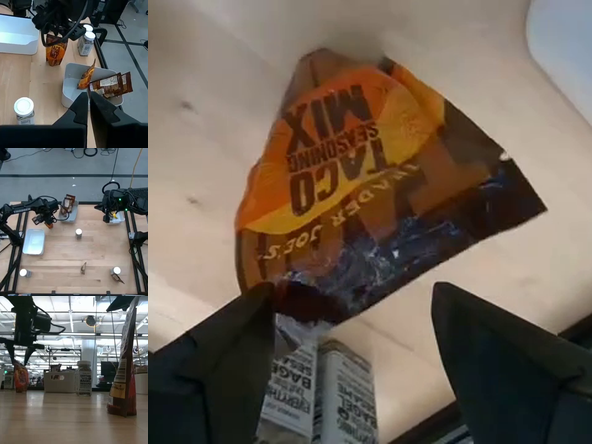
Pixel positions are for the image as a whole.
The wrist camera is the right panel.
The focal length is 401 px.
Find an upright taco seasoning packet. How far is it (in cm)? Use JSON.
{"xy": [370, 196], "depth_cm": 10.3}
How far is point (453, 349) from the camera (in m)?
0.096
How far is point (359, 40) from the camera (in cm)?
16.8
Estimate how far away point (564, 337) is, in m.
0.243
